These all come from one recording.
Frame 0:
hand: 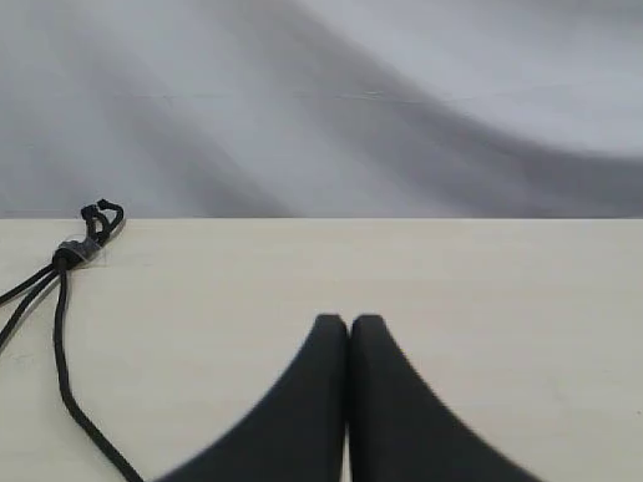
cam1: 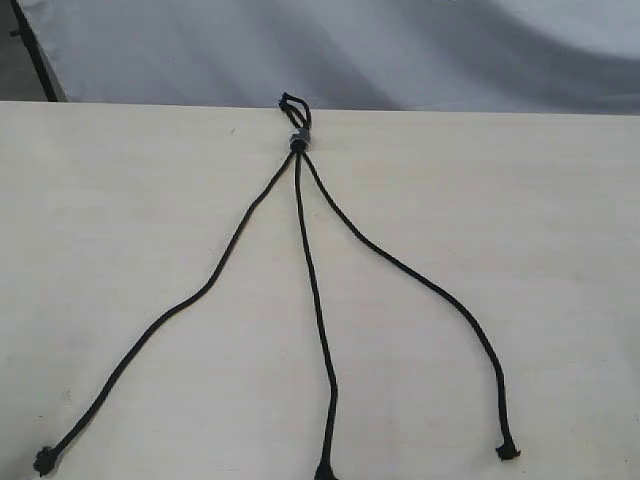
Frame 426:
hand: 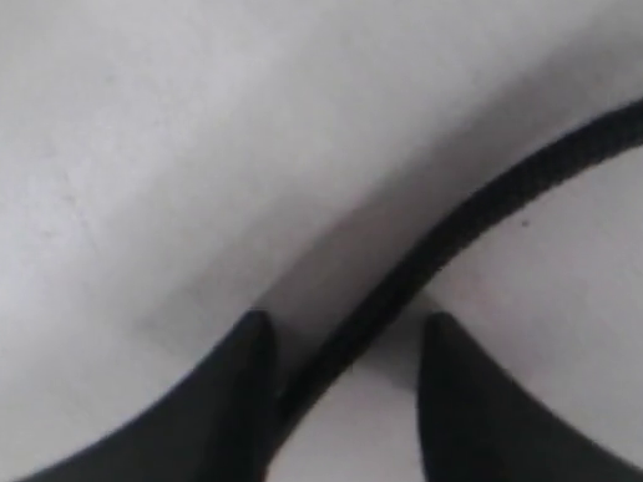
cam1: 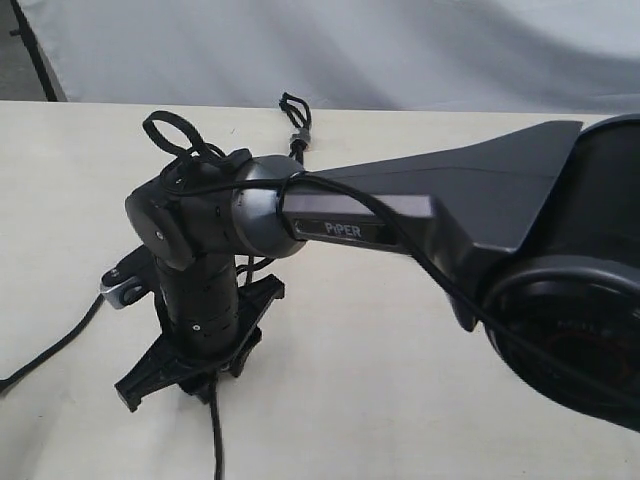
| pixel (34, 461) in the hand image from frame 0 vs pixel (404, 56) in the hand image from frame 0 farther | pixel (404, 56) in the hand image from frame 0 |
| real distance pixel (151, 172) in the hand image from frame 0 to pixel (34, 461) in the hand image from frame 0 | 0.699 m |
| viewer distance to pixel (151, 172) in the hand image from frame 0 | 1.038 m |
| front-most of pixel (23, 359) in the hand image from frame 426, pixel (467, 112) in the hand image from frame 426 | pixel (467, 112) in the hand image from frame 426 |
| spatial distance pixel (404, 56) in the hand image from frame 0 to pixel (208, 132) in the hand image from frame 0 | 0.337 m |
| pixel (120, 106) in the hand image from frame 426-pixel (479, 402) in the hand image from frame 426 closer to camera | pixel (479, 402) in the hand image from frame 426 |
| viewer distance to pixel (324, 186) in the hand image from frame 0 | 1.018 m |
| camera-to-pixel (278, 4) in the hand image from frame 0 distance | 0.903 m |
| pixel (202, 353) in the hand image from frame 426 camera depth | 0.127 m |
